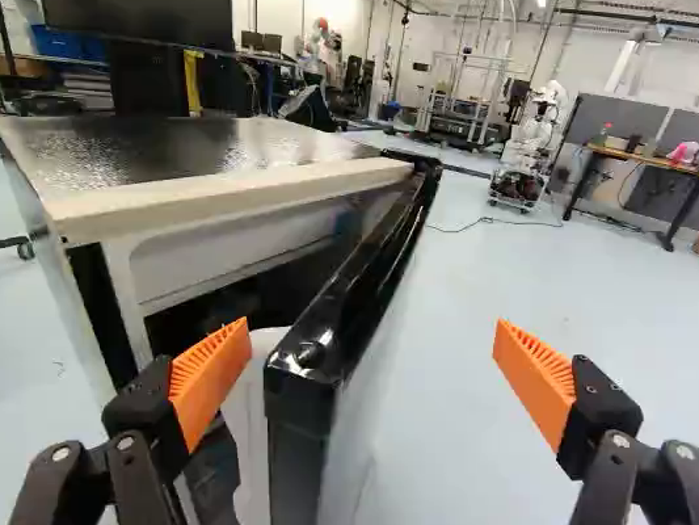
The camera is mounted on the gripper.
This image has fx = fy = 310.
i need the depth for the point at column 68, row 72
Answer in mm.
3408 mm
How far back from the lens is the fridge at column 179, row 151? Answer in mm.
372 mm
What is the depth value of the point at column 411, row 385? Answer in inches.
41.9 in
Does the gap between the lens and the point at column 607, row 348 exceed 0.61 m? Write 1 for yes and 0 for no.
1
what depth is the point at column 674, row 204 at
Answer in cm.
285.2 cm
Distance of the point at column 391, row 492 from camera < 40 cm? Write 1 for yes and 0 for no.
0
